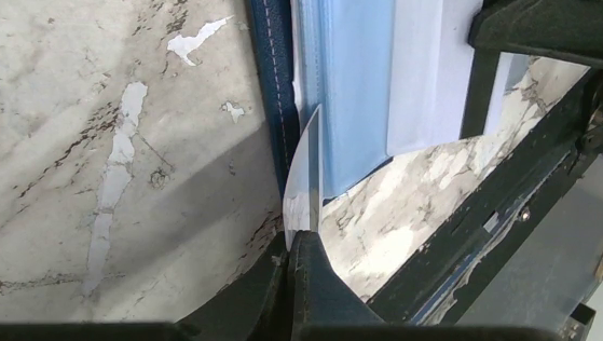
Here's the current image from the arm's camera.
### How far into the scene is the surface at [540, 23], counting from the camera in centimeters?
16.5cm

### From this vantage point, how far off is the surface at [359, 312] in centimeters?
8.3cm

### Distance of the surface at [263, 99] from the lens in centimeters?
14.9cm

